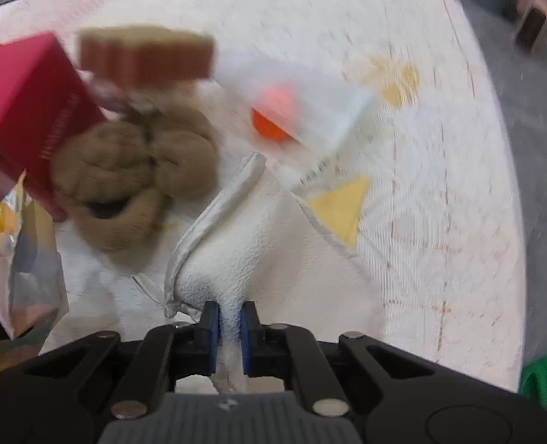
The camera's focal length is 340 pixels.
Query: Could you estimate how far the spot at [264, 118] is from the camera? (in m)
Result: 0.260 meters.
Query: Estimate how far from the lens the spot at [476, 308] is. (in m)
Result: 0.220 meters.
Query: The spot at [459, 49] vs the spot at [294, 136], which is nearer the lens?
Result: The spot at [294, 136].
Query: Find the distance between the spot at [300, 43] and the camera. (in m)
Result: 0.324 meters.
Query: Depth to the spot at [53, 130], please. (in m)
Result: 0.218 meters.
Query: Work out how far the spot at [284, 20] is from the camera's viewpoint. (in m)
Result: 0.344 meters.
